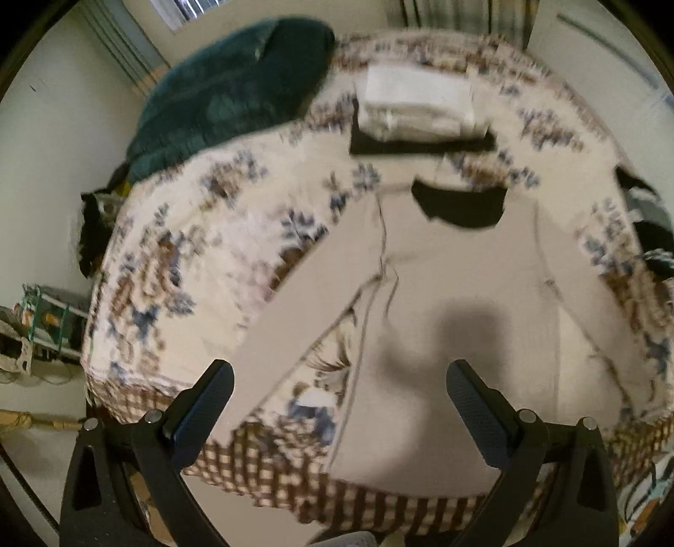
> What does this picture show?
A beige long-sleeved shirt is spread out on a bed with a floral cover, with two dark gripper fingers reaching in from the bottom.
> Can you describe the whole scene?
A bed with a flowered cover and a brown checked edge fills most of the view, and a light long-sleeved top lies open across it. A folded white garment on something dark sits above the top, a dark green blanket is bunched at the upper left, and a striped dark garment is at the right edge. Two black grippers come in from the bottom, and pale walls and curtains are visible around the bed.
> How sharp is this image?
Somewhat soft and blurry
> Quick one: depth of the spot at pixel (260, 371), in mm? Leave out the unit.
368
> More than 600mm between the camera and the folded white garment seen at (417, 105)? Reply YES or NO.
NO
